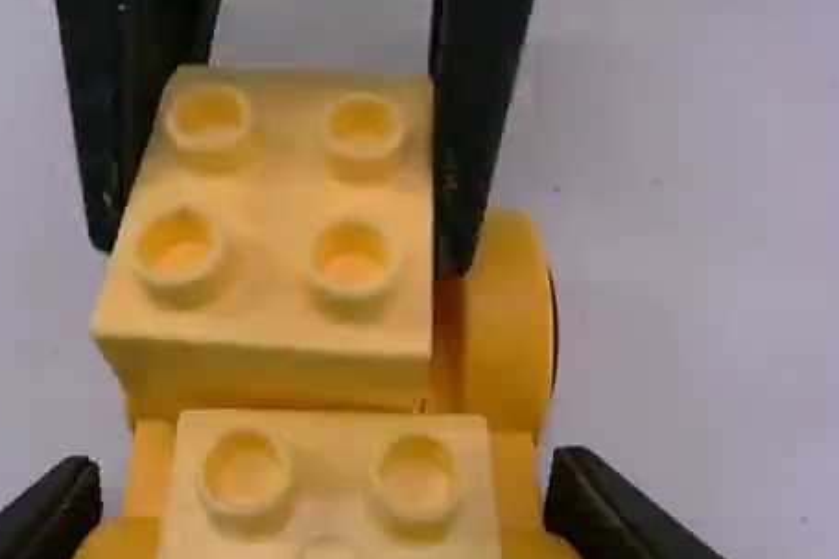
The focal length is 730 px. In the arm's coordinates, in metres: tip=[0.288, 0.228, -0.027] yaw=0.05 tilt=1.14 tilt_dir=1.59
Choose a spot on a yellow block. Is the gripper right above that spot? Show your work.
Yellow block: pixel (270, 285)
Going straight down, the gripper lands at: (332, 495)
Offset right in the image ≈ -0.008 m
Offset up in the image ≈ 0.008 m
Image right, in the arm's axes = (cos(yaw), sin(yaw)) = (cos(0.05), sin(0.05)) = (0.999, 0.050)
Image up, in the arm's axes = (-sin(yaw), cos(yaw)) = (-0.050, 0.999)
Move = offset right × image right + offset up × image up = -0.008 × (0.999, 0.050) + 0.008 × (-0.050, 0.999) = (-0.008, 0.008) m
Goal = tip + move = (0.288, 0.228) + (-0.008, 0.008) = (0.280, 0.236) m
Length of the move = √((-0.008)² + 0.008²) = 0.011 m
Lined up (within 0.02 m)? 0.011 < 0.02, so yes
